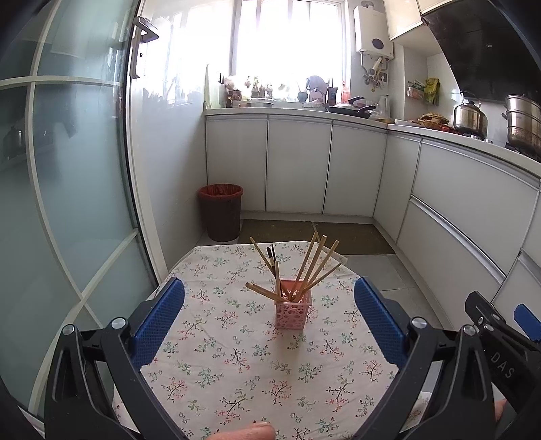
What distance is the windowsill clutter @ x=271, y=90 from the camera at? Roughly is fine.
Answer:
159 cm or so.
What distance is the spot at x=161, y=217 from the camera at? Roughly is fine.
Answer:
78 cm or so.
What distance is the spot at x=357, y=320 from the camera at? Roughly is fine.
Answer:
45 cm or so.
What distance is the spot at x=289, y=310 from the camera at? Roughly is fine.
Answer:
41 cm or so.
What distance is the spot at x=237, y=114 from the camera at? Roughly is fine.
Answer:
116 cm or so.
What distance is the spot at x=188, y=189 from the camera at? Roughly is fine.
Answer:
105 cm or so.
